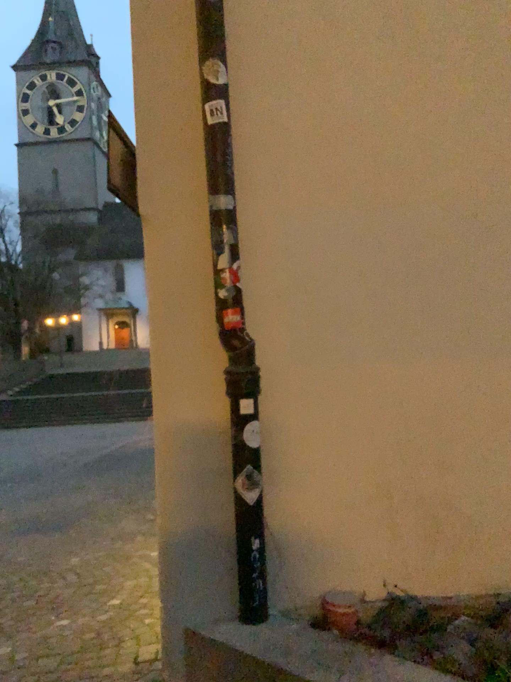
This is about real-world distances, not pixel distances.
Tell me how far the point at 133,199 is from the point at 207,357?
63 cm

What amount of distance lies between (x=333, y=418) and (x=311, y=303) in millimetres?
422

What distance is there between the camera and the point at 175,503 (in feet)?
6.62

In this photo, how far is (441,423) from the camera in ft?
6.79

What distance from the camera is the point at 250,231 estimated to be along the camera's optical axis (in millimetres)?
2068

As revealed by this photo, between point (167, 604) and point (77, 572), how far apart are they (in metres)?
2.87

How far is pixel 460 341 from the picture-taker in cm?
208

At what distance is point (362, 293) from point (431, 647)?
1.17 m

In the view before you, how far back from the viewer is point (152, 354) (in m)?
2.09

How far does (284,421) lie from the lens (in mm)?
2061

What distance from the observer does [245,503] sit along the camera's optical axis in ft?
6.55

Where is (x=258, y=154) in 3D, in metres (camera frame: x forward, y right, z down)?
(2.08, 0.01, -0.65)

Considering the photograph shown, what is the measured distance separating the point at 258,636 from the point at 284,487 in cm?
49

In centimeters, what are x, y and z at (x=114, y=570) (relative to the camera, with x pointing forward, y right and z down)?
(447, -110, 185)

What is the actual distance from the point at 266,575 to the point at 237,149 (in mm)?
1529

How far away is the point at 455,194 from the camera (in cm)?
209

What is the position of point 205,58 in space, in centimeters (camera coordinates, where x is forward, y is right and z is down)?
(201, -17, -97)

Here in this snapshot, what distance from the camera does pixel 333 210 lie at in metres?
2.08
